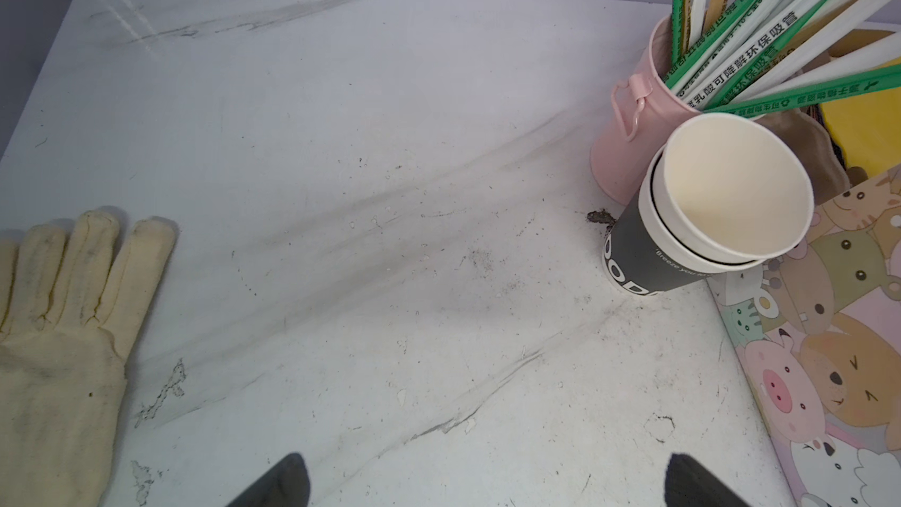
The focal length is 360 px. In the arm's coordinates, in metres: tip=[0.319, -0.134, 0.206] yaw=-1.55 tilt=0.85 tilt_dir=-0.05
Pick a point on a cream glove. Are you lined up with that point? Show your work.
Cream glove: pixel (68, 318)
Going straight down, the gripper lands at: (465, 446)
Error right in the image ≈ -0.293 m
Error up in the image ≈ 0.082 m
Image right, in the arm's axes = (cos(yaw), sin(yaw)) = (cos(-1.55), sin(-1.55)) = (0.021, -1.000)
Image up, in the arm's axes = (-sin(yaw), cos(yaw)) = (1.000, 0.021)
Move = error right * image right + error up * image up = -0.293 * (0.021, -1.000) + 0.082 * (1.000, 0.021) = (0.076, 0.295) m
New position = tip + move = (0.319, -0.134) + (0.076, 0.295) = (0.395, 0.161) m
Distance to move = sqrt(0.076^2 + 0.295^2) = 0.305 m
Lined up (within 0.02 m)? 0.305 >= 0.02, so no
